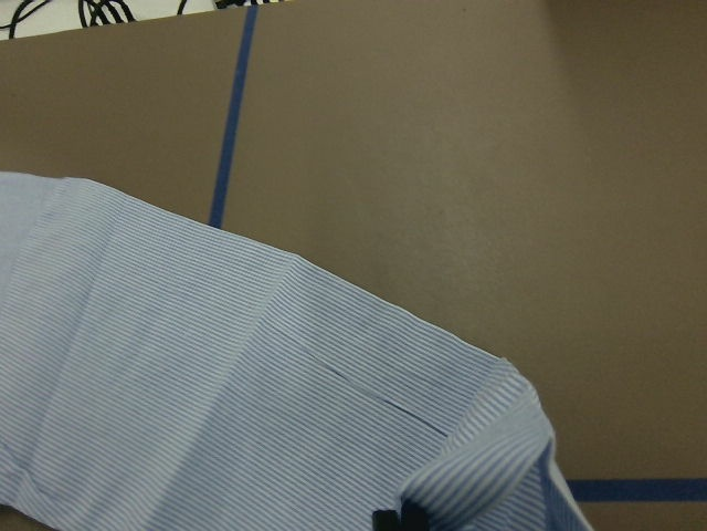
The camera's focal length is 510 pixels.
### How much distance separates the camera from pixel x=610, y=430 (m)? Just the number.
0.258

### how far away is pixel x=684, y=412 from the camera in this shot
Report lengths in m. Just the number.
0.256

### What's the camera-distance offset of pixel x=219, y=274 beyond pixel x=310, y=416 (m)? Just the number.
0.052

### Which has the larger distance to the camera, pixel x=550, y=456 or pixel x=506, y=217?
pixel x=506, y=217

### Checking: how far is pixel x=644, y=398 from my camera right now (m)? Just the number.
0.262

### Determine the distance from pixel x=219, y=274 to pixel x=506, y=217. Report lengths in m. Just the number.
0.189

